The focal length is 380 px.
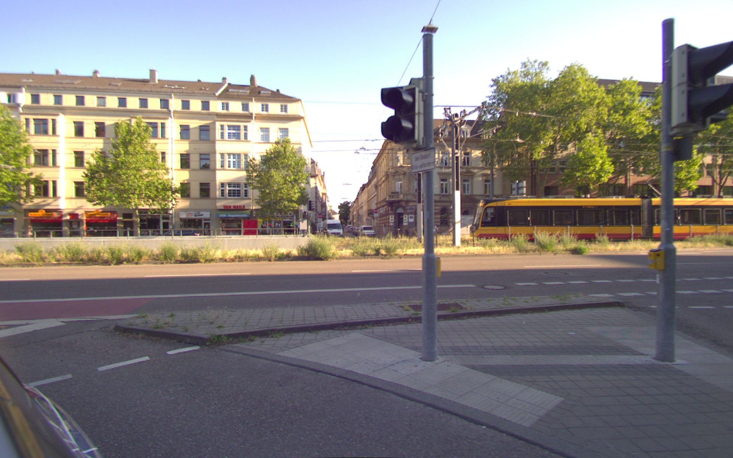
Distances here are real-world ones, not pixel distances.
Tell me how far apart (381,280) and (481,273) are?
3.42 metres

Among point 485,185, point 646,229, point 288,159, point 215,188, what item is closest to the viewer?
point 646,229

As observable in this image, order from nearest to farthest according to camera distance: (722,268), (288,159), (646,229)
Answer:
1. (722,268)
2. (646,229)
3. (288,159)

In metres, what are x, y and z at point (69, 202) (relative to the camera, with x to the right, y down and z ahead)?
(-33.61, -2.83, 43.92)

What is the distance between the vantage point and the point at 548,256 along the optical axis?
1603 cm

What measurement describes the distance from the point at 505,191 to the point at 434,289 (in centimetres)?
4869

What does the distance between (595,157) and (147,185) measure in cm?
4280

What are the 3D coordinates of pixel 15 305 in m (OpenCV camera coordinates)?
(-6.49, 1.42, 7.16)

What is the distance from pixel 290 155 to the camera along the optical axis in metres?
39.1

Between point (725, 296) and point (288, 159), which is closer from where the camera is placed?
point (725, 296)

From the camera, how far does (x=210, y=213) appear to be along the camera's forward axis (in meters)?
46.0

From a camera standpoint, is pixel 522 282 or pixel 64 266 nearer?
pixel 522 282

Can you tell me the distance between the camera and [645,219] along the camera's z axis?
1146 inches

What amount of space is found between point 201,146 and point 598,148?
1670 inches

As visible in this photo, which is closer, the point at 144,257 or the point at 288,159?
the point at 144,257

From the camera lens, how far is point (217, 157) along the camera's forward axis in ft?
149

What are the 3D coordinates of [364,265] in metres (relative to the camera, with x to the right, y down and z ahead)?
(0.11, 1.29, 13.24)

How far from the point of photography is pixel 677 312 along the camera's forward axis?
20.5 ft

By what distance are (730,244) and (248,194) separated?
4240cm

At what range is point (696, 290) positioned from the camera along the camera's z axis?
8.13 meters

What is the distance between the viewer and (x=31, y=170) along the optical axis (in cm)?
4273

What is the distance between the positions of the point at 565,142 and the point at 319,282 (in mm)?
51284

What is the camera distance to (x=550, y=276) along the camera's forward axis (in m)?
10.3
